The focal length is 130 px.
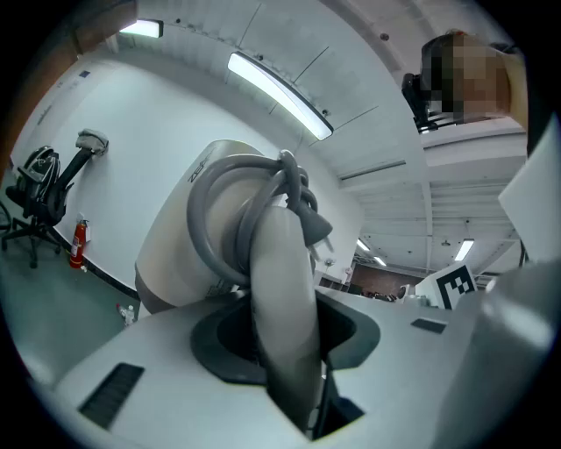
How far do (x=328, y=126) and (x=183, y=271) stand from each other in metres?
1.396

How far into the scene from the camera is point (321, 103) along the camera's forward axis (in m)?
1.078

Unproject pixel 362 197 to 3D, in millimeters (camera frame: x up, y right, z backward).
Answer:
(454, 1473, -2142)

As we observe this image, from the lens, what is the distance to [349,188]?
1.912 m

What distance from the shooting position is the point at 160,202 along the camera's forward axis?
900 mm

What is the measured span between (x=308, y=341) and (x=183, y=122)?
1676 millimetres

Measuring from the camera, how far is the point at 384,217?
2.307m

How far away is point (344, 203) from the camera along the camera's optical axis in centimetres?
209.5

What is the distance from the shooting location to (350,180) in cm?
191.2

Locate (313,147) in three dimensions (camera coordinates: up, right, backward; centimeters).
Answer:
(106.5, 46.3, -169.7)

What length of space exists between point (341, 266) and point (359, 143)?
185.0 centimetres

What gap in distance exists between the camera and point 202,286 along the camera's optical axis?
81 mm

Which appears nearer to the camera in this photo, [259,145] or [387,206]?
[259,145]

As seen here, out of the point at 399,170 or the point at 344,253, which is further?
the point at 344,253

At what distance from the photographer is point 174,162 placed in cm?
93.9

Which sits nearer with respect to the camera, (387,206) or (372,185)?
(372,185)

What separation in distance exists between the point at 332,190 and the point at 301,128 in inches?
39.46
